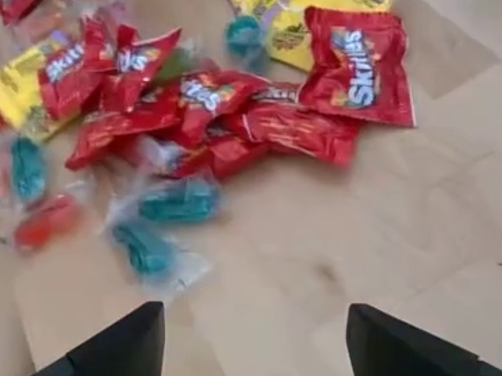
- in-plane offset from the tool axis to the yellow packet at (276, 20): 3.2 cm right, then 9.4 cm up
- gripper tip distance to the teal sweet at (27, 156): 25.2 cm
- fingertip-to-red packet at (355, 88) lateral offset: 7.2 cm right
- end effector to the red packet at (355, 88) axial: 18.0 cm
